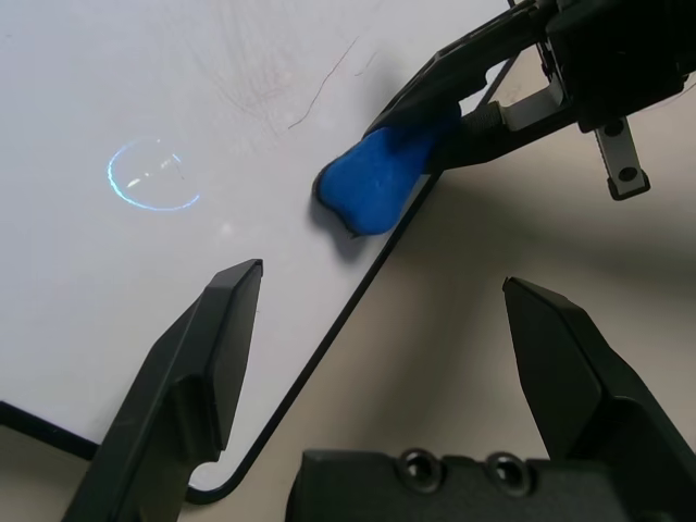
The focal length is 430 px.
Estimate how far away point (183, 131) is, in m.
0.175
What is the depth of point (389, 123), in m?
0.201
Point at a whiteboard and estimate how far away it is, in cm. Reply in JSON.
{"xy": [170, 129], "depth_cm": 17.2}
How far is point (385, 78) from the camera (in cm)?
23.1
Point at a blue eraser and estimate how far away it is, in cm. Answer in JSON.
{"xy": [365, 185], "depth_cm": 19.6}
